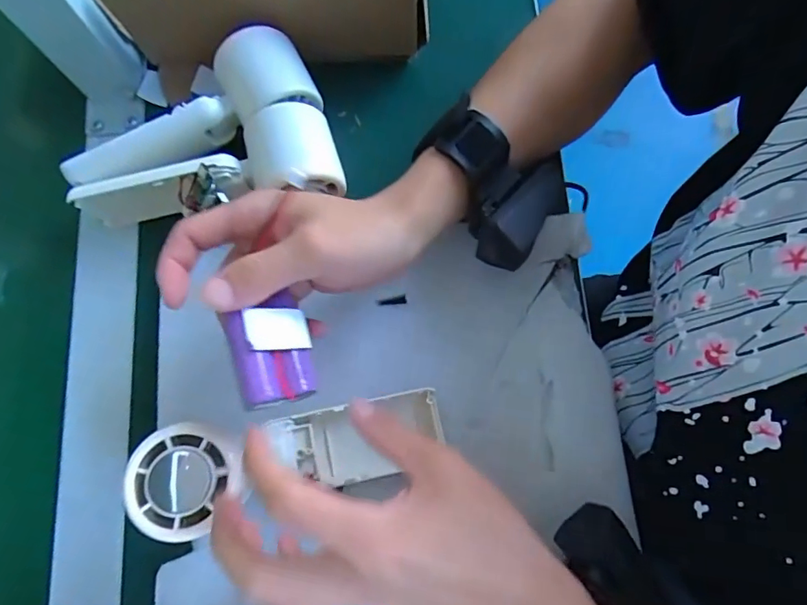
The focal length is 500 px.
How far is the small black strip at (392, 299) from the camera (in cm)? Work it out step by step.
Endpoints: (378, 305), (406, 298)
True span ≈ 1.9 cm
Span in the image = √((406 − 378)² + (305 − 298)²) = 29 px
Depth = focal length × true span / span in the image = 500 × 1.9 / 29 = 32.8 cm
